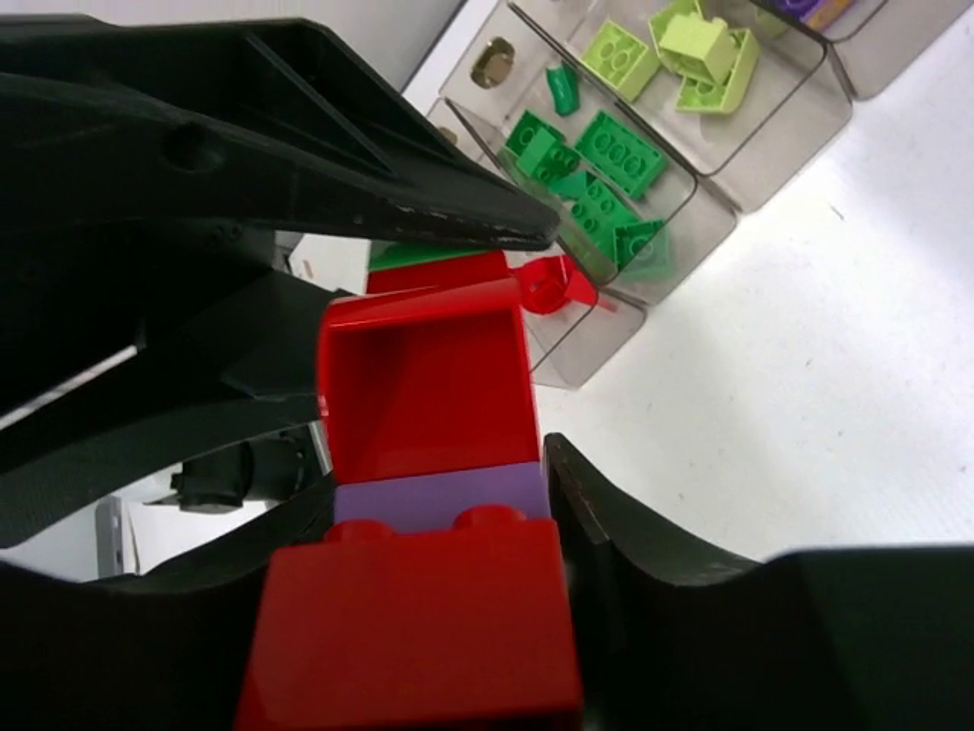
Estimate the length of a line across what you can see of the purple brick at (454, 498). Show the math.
Actual span ≈ 3.2 cm
Edges: (336, 513), (546, 488)
Span in the image = sqrt((546 - 336)^2 + (513 - 488)^2) = 211 px
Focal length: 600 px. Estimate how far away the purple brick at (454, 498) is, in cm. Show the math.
Depth = focal length * actual span / span in the image = 600 * 3.2 / 211 = 9.1 cm
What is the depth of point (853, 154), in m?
0.314
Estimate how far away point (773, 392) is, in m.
0.326
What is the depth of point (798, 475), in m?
0.312
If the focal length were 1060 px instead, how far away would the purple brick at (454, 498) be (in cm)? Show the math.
Depth = focal length * actual span / span in the image = 1060 * 3.2 / 211 = 16.1 cm
